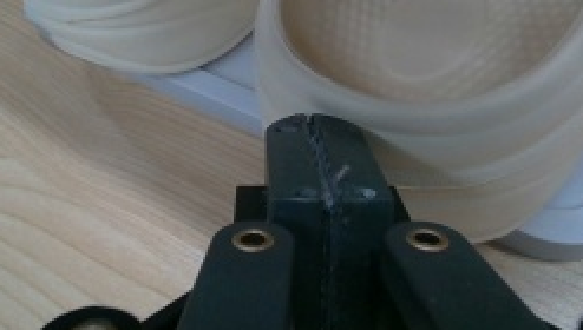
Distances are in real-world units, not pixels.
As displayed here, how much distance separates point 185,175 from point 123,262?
0.03 metres

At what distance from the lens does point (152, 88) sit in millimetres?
194

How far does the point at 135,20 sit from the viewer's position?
15.0 centimetres

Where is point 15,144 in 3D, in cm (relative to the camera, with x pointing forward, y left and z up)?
(19.3, 10.7, 0.8)

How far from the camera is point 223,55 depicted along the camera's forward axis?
18.3 cm

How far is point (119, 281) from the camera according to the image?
6.26 inches

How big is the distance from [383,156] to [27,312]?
128mm

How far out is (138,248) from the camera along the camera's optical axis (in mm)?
164

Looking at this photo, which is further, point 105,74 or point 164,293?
point 105,74

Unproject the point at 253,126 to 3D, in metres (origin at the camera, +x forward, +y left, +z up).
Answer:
(0.171, 0.013, 0.013)

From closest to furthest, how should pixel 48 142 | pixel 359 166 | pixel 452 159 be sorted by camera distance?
1. pixel 359 166
2. pixel 452 159
3. pixel 48 142

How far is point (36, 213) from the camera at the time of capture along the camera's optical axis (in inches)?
6.94

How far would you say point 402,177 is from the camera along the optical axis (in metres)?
0.10

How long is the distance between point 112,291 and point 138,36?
79 millimetres

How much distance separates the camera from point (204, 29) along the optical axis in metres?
0.17

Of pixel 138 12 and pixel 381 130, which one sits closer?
pixel 381 130

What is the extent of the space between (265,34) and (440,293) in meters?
0.07

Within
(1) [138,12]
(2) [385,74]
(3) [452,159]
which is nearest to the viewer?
(3) [452,159]

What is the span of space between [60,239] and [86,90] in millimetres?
63

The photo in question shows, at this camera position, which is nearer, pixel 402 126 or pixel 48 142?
pixel 402 126

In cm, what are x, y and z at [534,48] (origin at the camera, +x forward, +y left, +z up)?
(12.3, -5.8, 2.8)

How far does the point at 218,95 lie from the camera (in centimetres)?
17.3

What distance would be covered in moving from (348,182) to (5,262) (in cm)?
14.3
